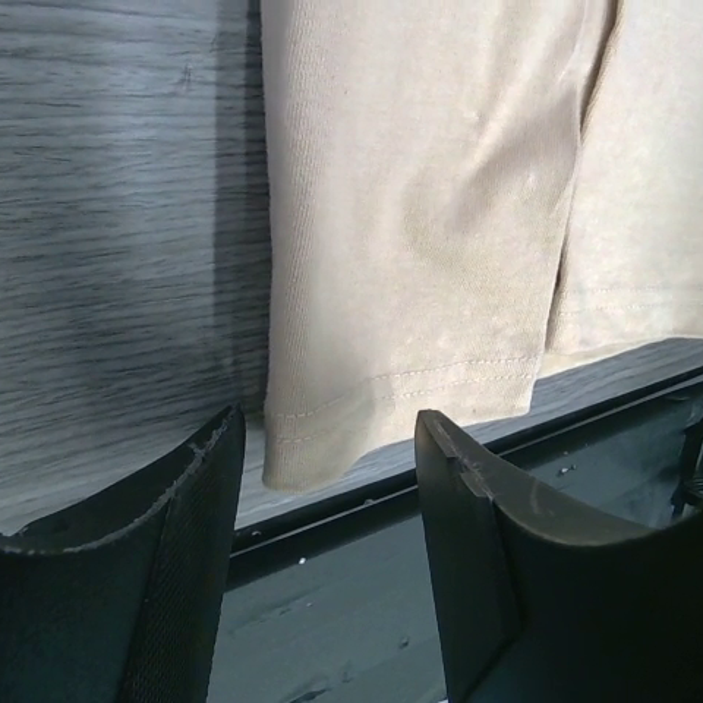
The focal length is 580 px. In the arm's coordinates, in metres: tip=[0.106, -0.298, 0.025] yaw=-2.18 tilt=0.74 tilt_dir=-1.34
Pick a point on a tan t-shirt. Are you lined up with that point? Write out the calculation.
Tan t-shirt: at (432, 220)
Going straight down, the gripper lands at: (321, 416)
Gap right in the picture ≈ 0.038 m
Gap up in the picture ≈ 0.049 m
Picture right, in the arm's axes = (cos(yaw), sin(yaw)) = (cos(-2.18), sin(-2.18)) = (-0.572, -0.820)
Picture up, in the arm's axes = (-sin(yaw), cos(yaw)) = (0.820, -0.572)
Move = gap right · picture right + gap up · picture up = 0.038 · (-0.572, -0.820) + 0.049 · (0.820, -0.572) = (0.018, -0.059) m
Goal = tip + move = (0.106, -0.298) + (0.018, -0.059) = (0.124, -0.357) m
Length of the move = √(0.018² + (-0.059)²) = 0.062 m
Lined up (within 0.02 m)? 0.062 ≥ 0.02, so no
